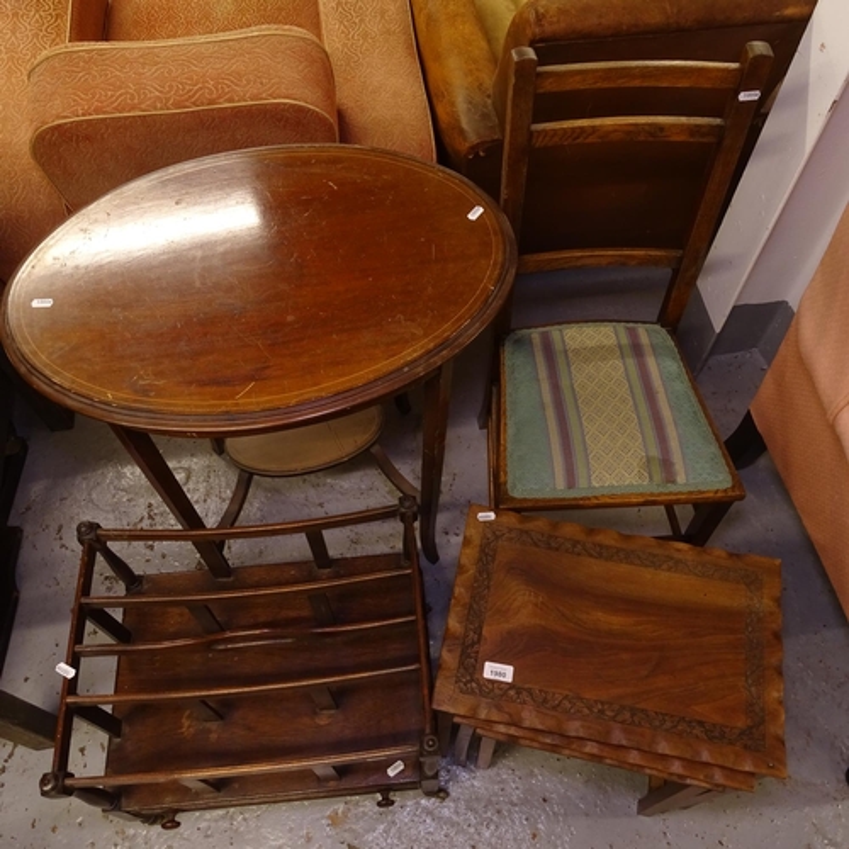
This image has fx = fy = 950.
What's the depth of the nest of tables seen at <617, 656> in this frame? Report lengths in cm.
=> ~131.9 centimeters
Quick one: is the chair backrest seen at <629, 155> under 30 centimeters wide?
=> Nope
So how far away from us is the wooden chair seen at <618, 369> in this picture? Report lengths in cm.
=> ~158.5 centimeters
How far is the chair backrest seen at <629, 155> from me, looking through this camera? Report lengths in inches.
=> ~63.6 inches
